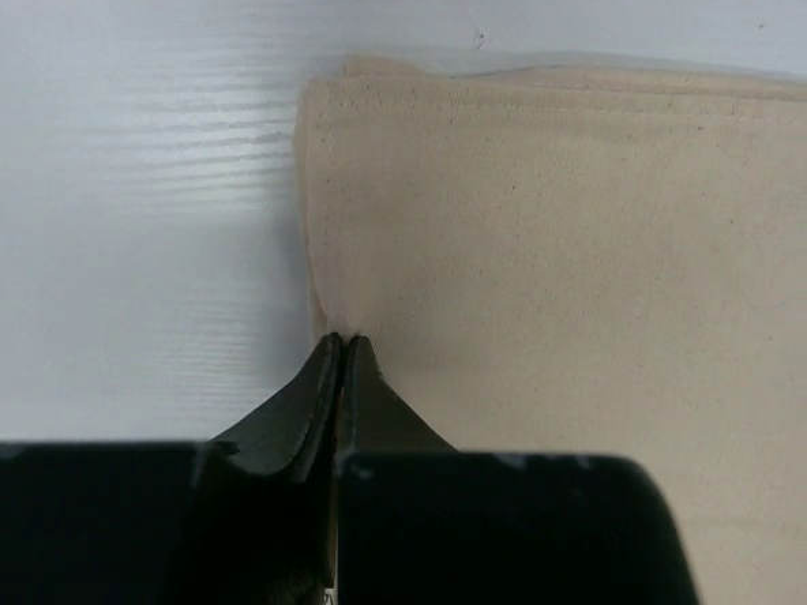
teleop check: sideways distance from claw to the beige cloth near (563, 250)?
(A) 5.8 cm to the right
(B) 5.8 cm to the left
A
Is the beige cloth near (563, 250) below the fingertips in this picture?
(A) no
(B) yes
A
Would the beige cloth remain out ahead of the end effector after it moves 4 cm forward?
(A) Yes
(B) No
B
